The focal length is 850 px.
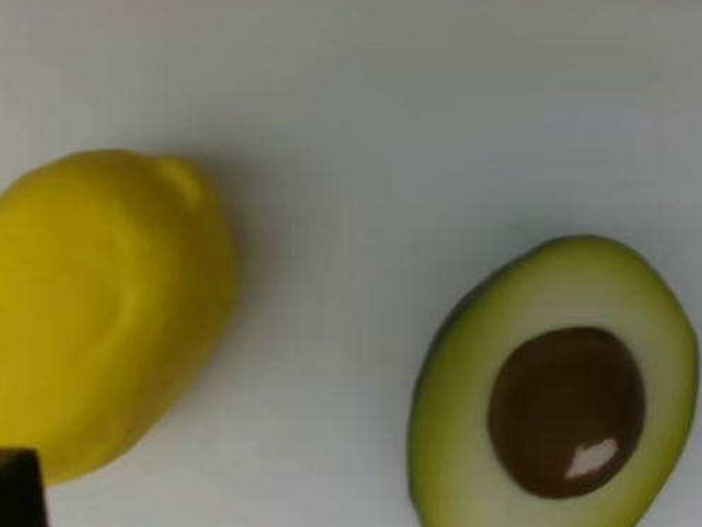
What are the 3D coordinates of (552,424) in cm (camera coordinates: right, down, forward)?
(4.4, 3.5, 18.6)

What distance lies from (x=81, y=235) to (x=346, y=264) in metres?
0.078

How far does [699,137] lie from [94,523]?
0.197 meters

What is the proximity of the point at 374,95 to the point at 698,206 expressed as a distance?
0.304 ft

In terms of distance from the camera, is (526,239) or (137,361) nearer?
(137,361)

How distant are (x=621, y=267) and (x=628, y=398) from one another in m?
0.029

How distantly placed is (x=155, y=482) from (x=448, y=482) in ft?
0.285

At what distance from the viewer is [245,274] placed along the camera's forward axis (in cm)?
23.9

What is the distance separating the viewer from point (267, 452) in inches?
9.34

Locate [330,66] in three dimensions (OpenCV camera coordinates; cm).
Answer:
(-0.6, -5.5, 23.9)

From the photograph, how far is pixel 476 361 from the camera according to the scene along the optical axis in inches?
7.67

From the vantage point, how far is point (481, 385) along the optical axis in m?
0.196

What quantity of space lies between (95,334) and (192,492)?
7.4 centimetres

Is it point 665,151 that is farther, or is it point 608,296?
point 665,151

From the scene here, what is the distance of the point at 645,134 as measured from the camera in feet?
0.765

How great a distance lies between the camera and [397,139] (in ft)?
0.778

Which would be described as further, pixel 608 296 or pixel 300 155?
pixel 300 155

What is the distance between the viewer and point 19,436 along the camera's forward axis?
0.608 feet

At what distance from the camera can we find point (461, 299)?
0.770ft

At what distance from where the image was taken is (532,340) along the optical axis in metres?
0.193

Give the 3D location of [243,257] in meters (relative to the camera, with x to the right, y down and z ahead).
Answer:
(-0.030, -0.002, 0.239)
